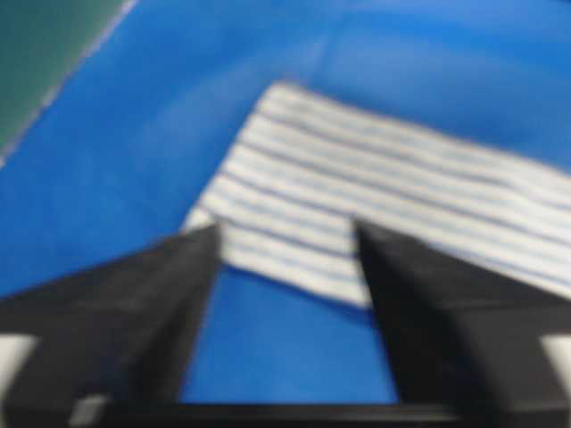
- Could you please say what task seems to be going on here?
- The gripper seems to be positioned to handle the striped cloth, though the exact task isn't clear.
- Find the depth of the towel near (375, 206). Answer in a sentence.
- The towel near (375, 206) lies at roughly 331 mm from the camera.
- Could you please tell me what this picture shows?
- It shows a pale striped cloth lying on a bright blue surface, with the dark fingers of a gripper in the foreground.
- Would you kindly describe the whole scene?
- A light-coloured cloth with thin darker stripes lies on a blue surface and runs off the right side of the view. Two dark gripper fingers reach in from the bottom left and bottom right. A greenish area fills the top left corner, and the image is rather blurry.
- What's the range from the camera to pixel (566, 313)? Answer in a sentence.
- From the viewpoint of this photo, pixel (566, 313) is 94 mm away.
